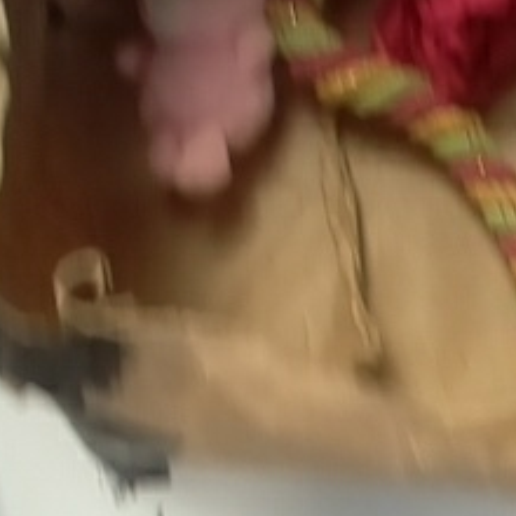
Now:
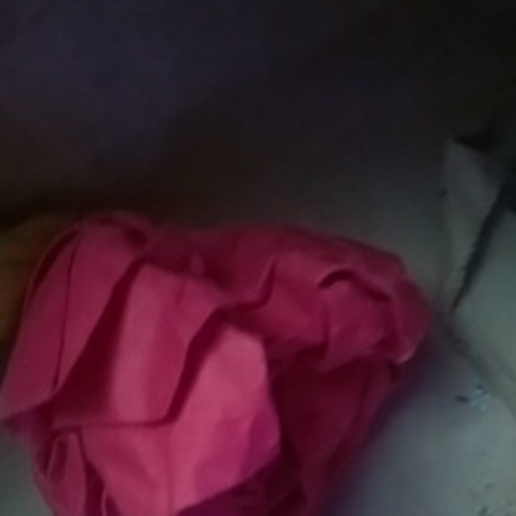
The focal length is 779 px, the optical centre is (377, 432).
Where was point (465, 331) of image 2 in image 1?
out of view
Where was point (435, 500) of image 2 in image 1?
out of view
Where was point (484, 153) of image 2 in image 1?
out of view
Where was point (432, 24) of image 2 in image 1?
out of view
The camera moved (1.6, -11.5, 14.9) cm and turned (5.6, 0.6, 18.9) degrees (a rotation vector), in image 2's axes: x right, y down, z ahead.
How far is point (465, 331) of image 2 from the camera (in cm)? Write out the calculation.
Match in image 1: out of view, so can't triangulate
Estimated depth: about 13.3 cm
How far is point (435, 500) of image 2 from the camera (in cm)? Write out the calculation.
Match in image 1: out of view, so can't triangulate
Estimated depth: about 13.2 cm
